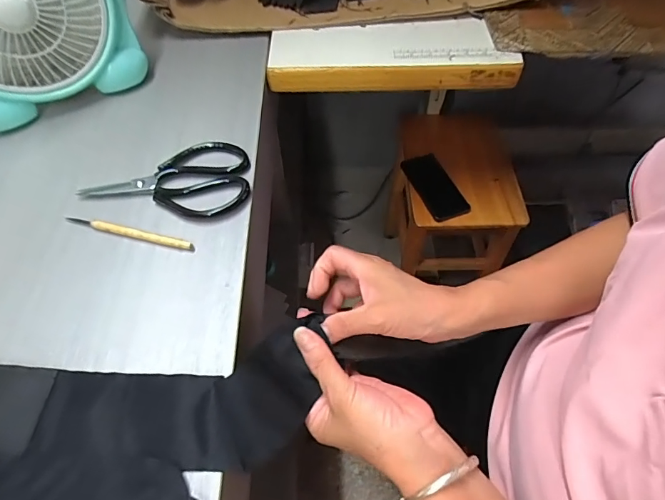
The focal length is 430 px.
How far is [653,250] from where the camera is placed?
25.5cm

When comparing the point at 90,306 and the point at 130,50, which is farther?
the point at 130,50

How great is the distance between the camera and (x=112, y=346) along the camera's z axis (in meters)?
0.379

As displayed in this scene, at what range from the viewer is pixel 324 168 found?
4.546ft

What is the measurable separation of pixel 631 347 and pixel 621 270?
0.185ft

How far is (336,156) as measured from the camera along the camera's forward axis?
4.495 ft

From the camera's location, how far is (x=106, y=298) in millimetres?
408

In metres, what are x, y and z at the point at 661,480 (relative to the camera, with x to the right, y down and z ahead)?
(0.175, 0.122, 0.229)

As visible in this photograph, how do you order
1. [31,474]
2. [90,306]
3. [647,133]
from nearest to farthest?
[31,474], [90,306], [647,133]

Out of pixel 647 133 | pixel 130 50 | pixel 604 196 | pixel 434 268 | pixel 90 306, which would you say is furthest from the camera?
pixel 604 196

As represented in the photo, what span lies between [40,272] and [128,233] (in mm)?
91

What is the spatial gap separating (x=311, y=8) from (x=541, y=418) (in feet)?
2.025

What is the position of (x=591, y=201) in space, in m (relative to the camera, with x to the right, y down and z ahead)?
(0.795, -0.148, 1.320)

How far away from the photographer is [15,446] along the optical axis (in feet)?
1.085

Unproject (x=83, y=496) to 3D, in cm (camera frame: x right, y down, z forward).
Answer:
(-17.8, 17.6, 30.8)

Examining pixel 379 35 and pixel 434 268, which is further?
pixel 434 268

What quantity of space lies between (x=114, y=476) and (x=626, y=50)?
0.753 m

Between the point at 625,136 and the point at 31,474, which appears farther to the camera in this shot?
the point at 625,136

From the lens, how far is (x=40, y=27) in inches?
18.81

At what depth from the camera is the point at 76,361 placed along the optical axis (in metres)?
0.371

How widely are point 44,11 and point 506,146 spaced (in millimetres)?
1057

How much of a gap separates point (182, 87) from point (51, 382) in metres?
0.415

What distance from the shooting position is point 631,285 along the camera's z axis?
26.3 cm
